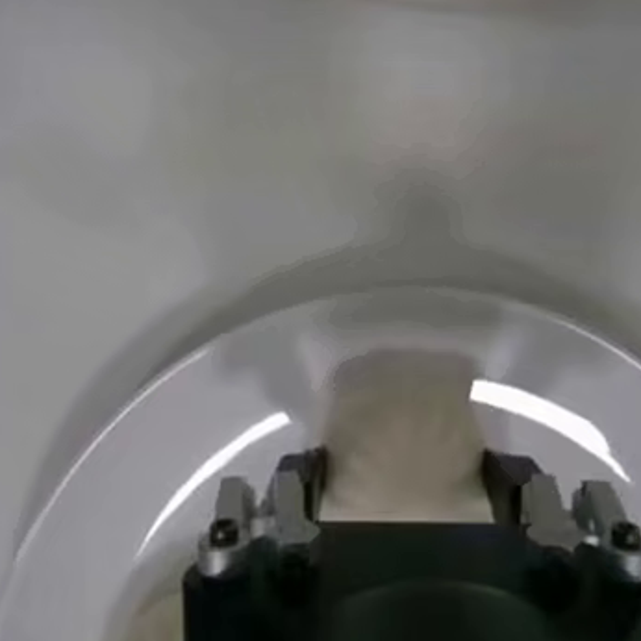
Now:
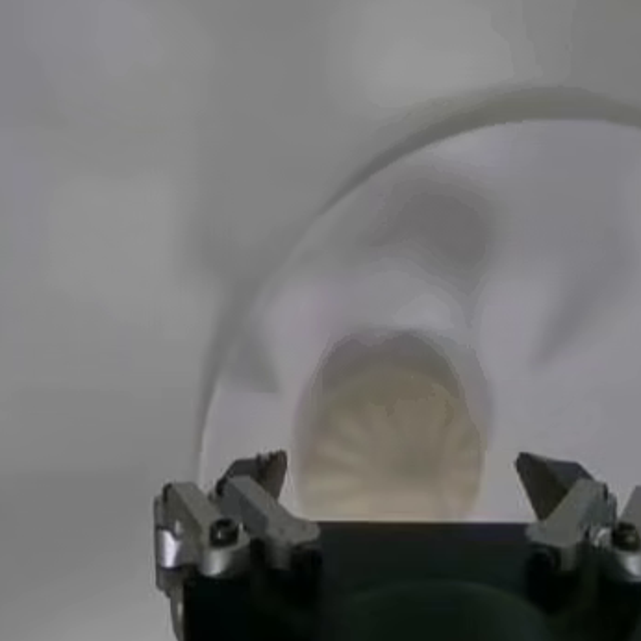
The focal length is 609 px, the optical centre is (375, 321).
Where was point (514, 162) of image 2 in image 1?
[332, 326]
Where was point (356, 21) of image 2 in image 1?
[152, 186]
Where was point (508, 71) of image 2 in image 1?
[326, 220]
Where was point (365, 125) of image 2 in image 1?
[171, 297]
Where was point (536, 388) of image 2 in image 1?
hidden
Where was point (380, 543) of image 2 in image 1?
on the gripper
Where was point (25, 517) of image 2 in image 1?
out of view
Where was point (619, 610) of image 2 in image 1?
on the gripper
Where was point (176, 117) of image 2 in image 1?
out of view
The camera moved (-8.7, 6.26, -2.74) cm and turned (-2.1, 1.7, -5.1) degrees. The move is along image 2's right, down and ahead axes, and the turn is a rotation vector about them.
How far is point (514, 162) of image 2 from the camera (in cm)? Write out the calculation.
Same point in image 1: (332, 326)
Lens distortion: small
Corrected for the turn = (332, 326) rotated by (2.1, -1.7, 5.1) degrees = (315, 299)
Disparity in x = 315 − 514 = -199 px
Pixels from centre = 315 − 375 = -60 px
Depth = (focal length × move right − pixels from centre × move ahead) ÷ disparity = (609 × (-8.7) − (-60) × (-2.74)) ÷ (-199) = (-5298.3 − 164.4) ÷ (-199) = -5462.7 ÷ (-199) = 27.5 cm
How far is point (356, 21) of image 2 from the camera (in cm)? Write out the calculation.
Same point in image 1: (152, 186)
Lens distortion: small
Corrected for the turn = (152, 186) rotated by (2.1, -1.7, 5.1) degrees = (143, 140)
Disparity in x = 143 − 356 = -213 px
Pixels from centre = 143 − 375 = -232 px
Depth = (focal length × move right − pixels from centre × move ahead) ÷ disparity = (609 × (-8.7) − (-232) × (-2.74)) ÷ (-213) = (-5298.3 − 635.68) ÷ (-213) = -5933.98 ÷ (-213) = 27.9 cm
